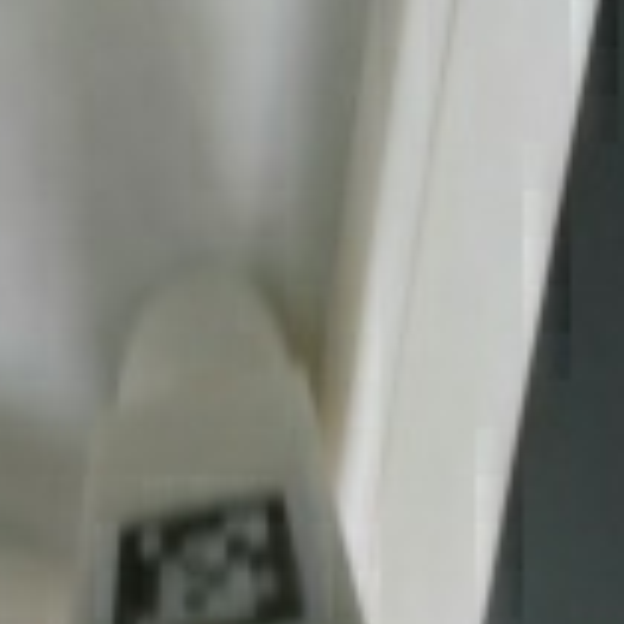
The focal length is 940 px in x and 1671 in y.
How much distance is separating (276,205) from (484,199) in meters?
0.039

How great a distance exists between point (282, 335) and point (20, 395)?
0.045 metres

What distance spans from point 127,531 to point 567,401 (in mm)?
101

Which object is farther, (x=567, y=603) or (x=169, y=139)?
(x=567, y=603)

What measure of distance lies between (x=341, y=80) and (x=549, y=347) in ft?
0.166

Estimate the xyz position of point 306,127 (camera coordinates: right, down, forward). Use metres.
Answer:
(-0.001, -0.018, 0.162)

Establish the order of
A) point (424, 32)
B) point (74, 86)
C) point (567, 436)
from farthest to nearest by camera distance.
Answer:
1. point (567, 436)
2. point (74, 86)
3. point (424, 32)

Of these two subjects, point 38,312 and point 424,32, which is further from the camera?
point 38,312

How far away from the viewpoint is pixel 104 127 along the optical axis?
0.157 metres

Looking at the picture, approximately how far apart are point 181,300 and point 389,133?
0.133ft

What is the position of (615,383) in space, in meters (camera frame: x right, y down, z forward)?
(0.058, 0.008, 0.181)

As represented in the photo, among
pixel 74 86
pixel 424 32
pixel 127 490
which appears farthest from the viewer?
pixel 74 86

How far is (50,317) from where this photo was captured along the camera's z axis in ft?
0.522

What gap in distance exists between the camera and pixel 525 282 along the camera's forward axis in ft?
0.469

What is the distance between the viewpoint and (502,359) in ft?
0.474

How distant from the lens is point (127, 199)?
0.159 m

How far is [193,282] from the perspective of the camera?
16.0cm

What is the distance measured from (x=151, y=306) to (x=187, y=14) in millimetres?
28

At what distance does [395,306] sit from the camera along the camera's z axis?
141mm

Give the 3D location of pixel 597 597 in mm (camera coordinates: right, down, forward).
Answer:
(57, 32, 188)

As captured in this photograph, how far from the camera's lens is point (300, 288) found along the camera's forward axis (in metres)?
0.165

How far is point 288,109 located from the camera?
6.33 inches

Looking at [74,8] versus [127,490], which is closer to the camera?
[127,490]
